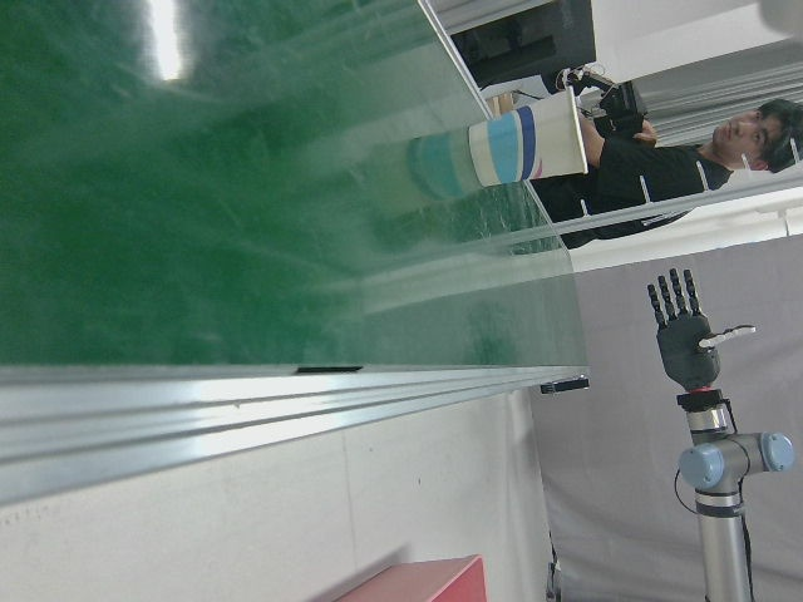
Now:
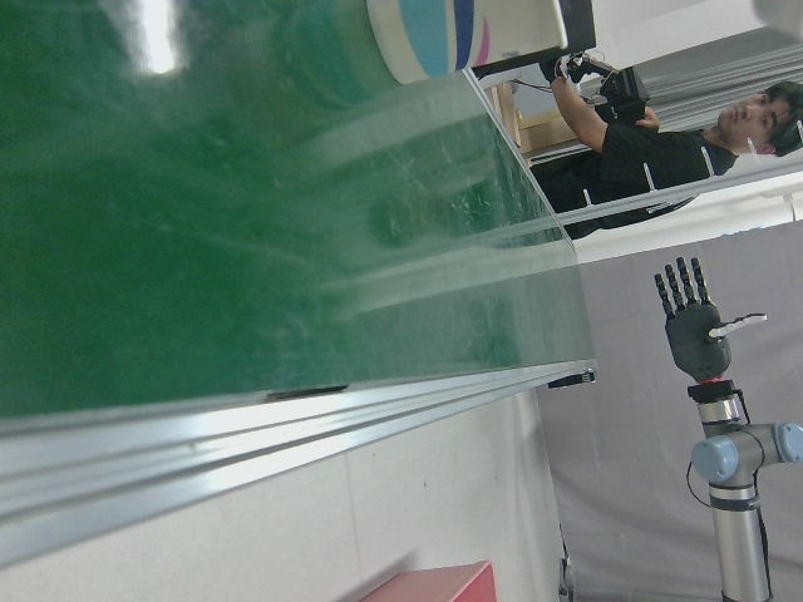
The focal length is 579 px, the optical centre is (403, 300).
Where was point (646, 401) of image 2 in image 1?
[637, 410]
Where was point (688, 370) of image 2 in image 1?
[677, 379]
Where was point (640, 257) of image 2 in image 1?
[635, 268]
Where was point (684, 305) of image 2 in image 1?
[676, 315]
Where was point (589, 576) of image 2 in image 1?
[576, 579]
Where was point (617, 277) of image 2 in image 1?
[612, 287]
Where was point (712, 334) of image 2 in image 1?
[702, 344]
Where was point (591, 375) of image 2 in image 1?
[584, 382]
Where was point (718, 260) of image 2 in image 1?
[711, 272]
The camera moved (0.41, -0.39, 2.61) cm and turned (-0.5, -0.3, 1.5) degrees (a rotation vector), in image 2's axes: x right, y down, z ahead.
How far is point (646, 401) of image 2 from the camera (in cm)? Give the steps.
In image 1: (637, 410)
Lens distortion: small
Corrected for the turn = (637, 410) rotated by (0.5, 0.3, -1.5) degrees = (643, 399)
Disparity in x = 643 - 646 = -3 px, too small to triangulate
Depth ~ 154.2 cm
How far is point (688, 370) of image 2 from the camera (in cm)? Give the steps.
In image 1: (677, 379)
Lens distortion: small
Corrected for the turn = (677, 379) rotated by (0.5, 0.3, -1.5) degrees = (682, 367)
Disparity in x = 682 - 688 = -6 px, too small to triangulate
Depth ~ 121.3 cm
